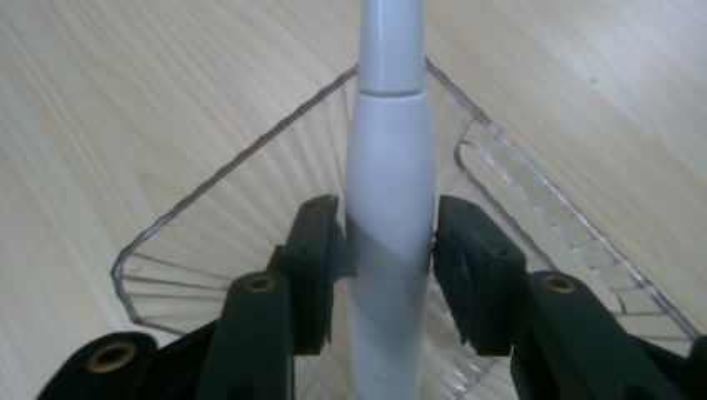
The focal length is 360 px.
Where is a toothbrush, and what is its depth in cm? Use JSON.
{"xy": [391, 145], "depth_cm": 7.8}
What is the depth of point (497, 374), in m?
0.17
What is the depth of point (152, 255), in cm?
19.1
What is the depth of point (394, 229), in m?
0.09
